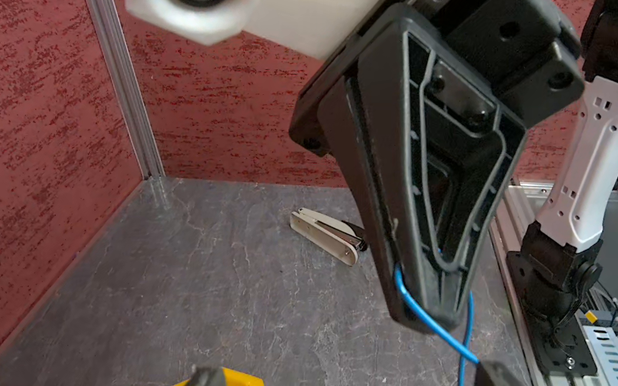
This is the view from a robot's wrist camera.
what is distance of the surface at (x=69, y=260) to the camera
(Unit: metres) The surface at (x=69, y=260) appears at a camera distance of 0.758 metres.
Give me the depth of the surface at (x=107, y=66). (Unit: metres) Judging by eye, the surface at (x=107, y=66) is 0.802 metres from the camera.
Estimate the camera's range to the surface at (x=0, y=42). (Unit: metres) The distance from the camera to the surface at (x=0, y=42) is 0.588 metres.
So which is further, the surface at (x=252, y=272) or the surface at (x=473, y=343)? Out of the surface at (x=252, y=272) and the surface at (x=473, y=343), the one further from the camera is the surface at (x=252, y=272).
